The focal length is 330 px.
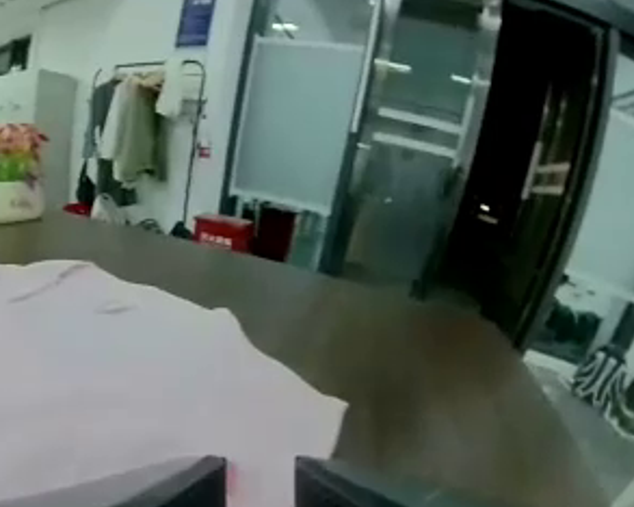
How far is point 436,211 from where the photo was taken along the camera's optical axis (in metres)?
2.320

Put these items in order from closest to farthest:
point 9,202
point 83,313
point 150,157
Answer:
1. point 83,313
2. point 9,202
3. point 150,157

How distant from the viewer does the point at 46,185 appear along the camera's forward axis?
2.332 meters

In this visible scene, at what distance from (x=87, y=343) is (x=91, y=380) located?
0.044 meters

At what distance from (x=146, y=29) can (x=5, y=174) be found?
2.512 m

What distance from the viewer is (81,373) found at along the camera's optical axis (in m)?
0.158

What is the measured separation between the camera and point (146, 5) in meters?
2.132

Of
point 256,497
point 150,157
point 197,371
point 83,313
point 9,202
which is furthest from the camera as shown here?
point 150,157

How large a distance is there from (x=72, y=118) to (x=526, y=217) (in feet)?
13.280

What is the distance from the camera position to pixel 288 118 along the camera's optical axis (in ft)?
8.056

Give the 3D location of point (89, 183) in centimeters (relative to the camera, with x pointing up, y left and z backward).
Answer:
(62.6, 178.8, -223.8)

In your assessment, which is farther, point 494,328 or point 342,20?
point 342,20

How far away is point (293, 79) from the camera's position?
2.394 meters

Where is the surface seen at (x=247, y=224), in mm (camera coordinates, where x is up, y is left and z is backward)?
(196, 442, -2090)

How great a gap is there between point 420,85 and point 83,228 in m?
2.325

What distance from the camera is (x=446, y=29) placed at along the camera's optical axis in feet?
6.805

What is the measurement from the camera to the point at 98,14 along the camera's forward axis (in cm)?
222.2

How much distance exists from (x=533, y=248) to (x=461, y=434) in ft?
8.774

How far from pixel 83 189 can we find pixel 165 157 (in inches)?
29.20

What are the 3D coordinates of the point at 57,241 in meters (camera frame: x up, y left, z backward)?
(0.030, 0.386, -0.399)

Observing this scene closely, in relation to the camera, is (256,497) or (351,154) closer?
(256,497)

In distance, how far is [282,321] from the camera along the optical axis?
1.055 ft

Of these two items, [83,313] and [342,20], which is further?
[342,20]
